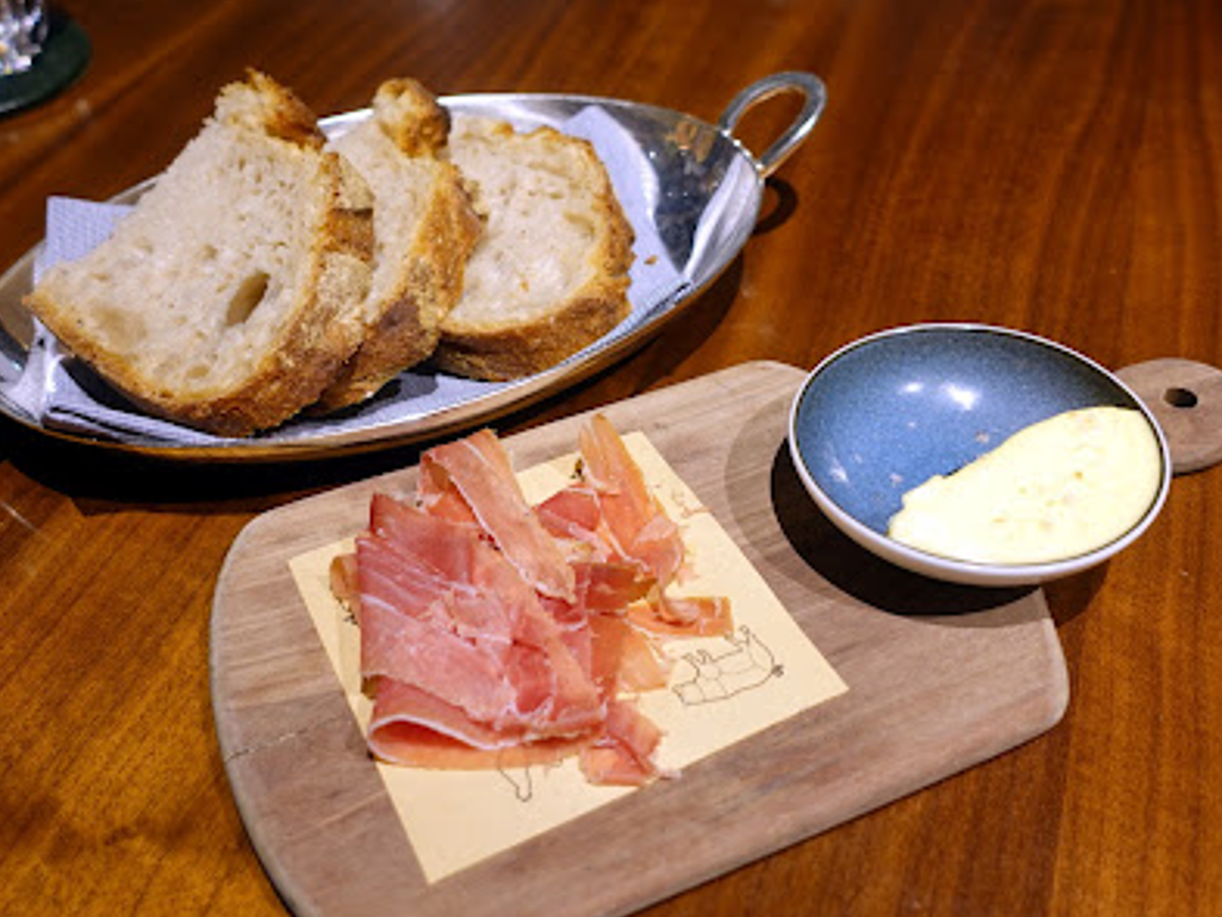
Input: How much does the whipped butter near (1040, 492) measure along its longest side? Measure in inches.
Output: 2.6 in
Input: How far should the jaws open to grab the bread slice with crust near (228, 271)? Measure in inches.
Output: 3.5 in
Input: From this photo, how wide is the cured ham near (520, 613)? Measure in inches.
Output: 3.3 in
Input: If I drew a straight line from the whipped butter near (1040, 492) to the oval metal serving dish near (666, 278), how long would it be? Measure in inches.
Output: 5.2 in
